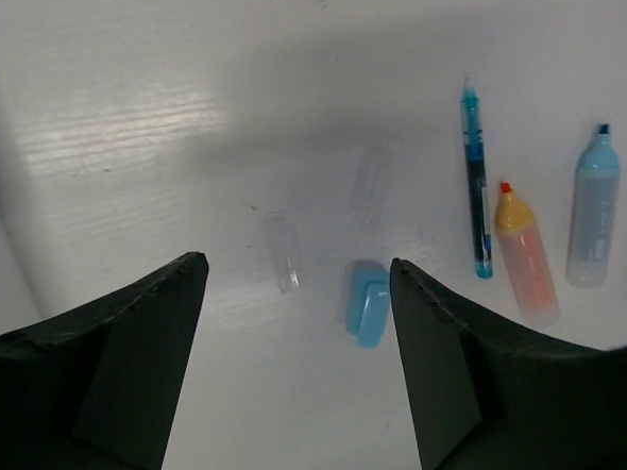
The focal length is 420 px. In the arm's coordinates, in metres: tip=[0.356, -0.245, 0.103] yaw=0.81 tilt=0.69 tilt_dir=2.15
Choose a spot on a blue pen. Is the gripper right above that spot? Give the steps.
Blue pen: pixel (474, 148)
Going straight down, the gripper lands at: (273, 214)
Error right in the image ≈ 0.115 m
Error up in the image ≈ 0.036 m
Image right, in the arm's axes = (cos(yaw), sin(yaw)) = (cos(0.81), sin(0.81)) = (0.689, 0.724)
Image up, in the arm's axes = (-sin(yaw), cos(yaw)) = (-0.724, 0.689)
Move = error right × image right + error up × image up = 0.115 × (0.689, 0.724) + 0.036 × (-0.724, 0.689) = (0.053, 0.108) m
New position = tip + move = (0.356, -0.245) + (0.053, 0.108) = (0.409, -0.137) m
Length of the move = √(0.053² + 0.108²) = 0.120 m
Lined up (within 0.02 m)? 0.120 ≥ 0.02, so no
